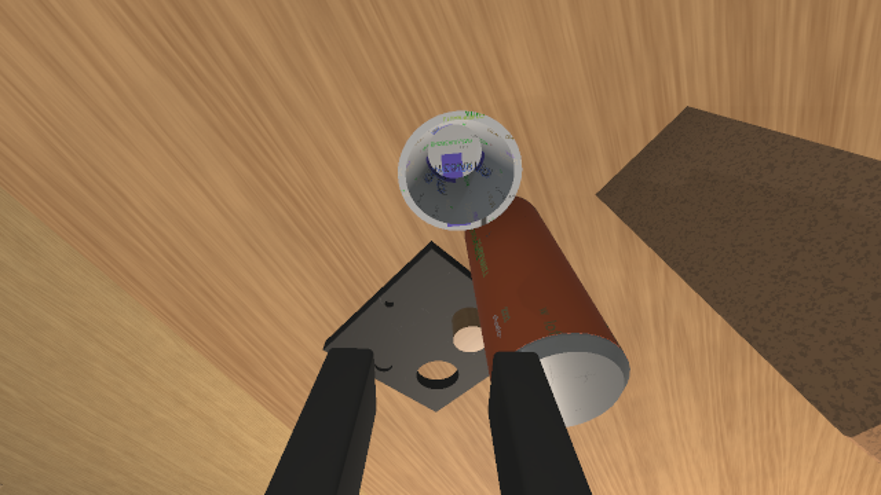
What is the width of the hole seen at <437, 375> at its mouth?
37 millimetres
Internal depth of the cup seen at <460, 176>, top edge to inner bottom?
42 millimetres
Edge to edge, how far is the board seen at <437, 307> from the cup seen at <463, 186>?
42 millimetres
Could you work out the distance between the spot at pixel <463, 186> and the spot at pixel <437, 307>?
100 millimetres
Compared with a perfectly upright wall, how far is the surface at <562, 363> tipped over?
90 deg
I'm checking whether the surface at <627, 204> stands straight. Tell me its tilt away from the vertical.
0 deg
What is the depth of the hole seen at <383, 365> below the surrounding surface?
3 millimetres
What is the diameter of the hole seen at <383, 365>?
15 millimetres
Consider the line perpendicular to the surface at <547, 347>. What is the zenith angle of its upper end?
46 deg
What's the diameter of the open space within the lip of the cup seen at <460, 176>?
55 millimetres
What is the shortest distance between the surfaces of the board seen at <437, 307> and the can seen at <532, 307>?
14 millimetres
